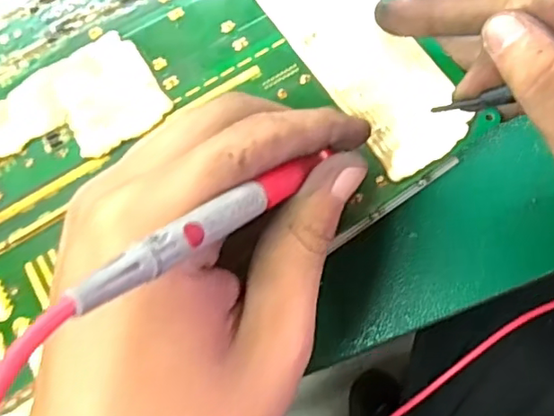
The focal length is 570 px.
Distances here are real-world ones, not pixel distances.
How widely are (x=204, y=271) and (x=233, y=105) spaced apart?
0.170ft

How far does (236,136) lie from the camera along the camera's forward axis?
152mm

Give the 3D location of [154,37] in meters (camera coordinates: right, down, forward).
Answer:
(-0.049, -0.070, 0.235)

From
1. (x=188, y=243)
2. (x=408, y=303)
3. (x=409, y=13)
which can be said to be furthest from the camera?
(x=408, y=303)

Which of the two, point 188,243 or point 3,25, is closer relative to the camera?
point 188,243

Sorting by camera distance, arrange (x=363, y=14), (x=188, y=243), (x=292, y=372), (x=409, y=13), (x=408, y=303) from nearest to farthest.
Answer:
(x=188, y=243) < (x=292, y=372) < (x=409, y=13) < (x=363, y=14) < (x=408, y=303)

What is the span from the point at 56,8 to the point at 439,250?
0.193m

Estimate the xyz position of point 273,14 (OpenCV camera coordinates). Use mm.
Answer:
(-2, -80, 231)

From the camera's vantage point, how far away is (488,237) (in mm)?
252

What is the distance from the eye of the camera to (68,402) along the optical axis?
14.7 centimetres

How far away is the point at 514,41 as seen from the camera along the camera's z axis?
166 millimetres

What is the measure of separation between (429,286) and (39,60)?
7.36 inches

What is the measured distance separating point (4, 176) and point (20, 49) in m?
0.054

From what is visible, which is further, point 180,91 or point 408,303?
point 408,303

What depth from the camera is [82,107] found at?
0.750 ft

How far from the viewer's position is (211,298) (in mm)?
148

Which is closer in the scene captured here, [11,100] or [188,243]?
[188,243]

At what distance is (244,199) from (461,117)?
105 millimetres

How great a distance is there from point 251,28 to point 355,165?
0.098m

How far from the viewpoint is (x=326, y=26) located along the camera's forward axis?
225mm

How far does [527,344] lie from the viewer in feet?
1.422

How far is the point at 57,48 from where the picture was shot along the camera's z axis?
240 mm

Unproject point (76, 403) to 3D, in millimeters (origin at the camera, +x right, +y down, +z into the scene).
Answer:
(-43, 42, 146)
